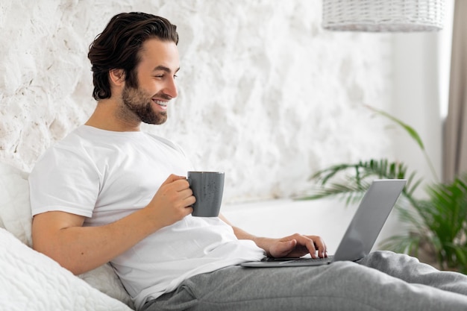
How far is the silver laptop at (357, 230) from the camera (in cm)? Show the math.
Edges: (264, 267), (405, 180)
Actual size ≈ 38.1 cm
Apparent size = √((405 - 264)² + (267 - 180)²) = 166 px
Focal length ≈ 1250 px
Depth = focal length · actual size / apparent size = 1250 · 38.1 / 166 = 286.9 cm
